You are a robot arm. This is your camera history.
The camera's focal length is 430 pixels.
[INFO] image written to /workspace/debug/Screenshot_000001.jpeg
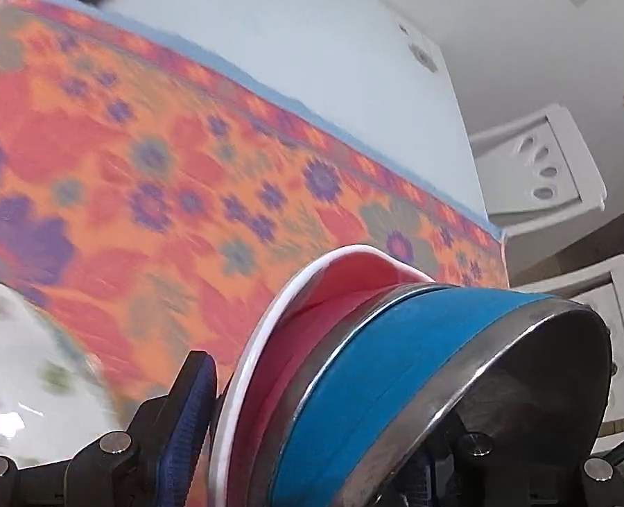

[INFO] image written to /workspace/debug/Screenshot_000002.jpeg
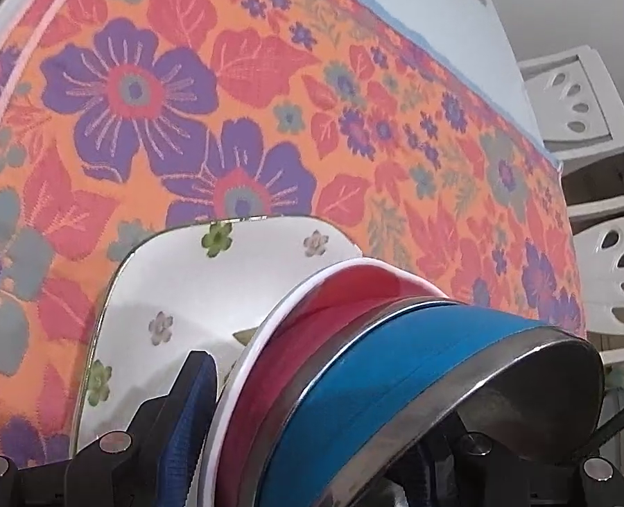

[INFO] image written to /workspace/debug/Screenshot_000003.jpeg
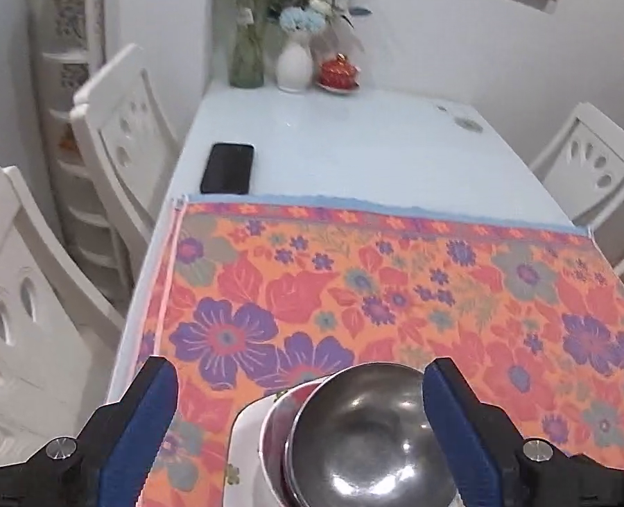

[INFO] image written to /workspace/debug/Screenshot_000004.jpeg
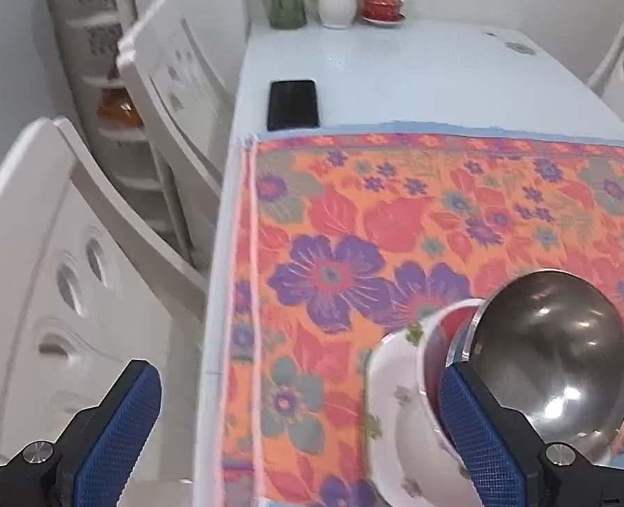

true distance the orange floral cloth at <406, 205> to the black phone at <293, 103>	28.0 centimetres
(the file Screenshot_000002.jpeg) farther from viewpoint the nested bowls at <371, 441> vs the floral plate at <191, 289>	The floral plate
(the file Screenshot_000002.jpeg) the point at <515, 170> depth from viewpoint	53.5 centimetres
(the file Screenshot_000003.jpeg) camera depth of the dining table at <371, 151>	84.4 centimetres
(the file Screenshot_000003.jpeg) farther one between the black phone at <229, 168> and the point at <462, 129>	The point at <462, 129>
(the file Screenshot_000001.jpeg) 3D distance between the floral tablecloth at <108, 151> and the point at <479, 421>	32.3 centimetres
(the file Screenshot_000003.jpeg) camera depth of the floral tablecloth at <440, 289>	54.6 centimetres
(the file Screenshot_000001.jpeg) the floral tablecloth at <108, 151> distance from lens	31.4 centimetres
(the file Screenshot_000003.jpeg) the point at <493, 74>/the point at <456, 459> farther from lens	The point at <493, 74>
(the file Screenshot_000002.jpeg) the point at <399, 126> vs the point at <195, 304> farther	The point at <399, 126>
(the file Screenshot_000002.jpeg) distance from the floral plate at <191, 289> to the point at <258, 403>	9.0 centimetres
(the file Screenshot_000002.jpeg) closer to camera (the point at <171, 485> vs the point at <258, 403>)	The point at <171, 485>
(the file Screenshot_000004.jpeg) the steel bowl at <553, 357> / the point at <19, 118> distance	111.7 centimetres
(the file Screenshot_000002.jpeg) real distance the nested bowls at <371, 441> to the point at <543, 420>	9.5 centimetres
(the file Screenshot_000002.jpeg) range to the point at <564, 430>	12.8 centimetres
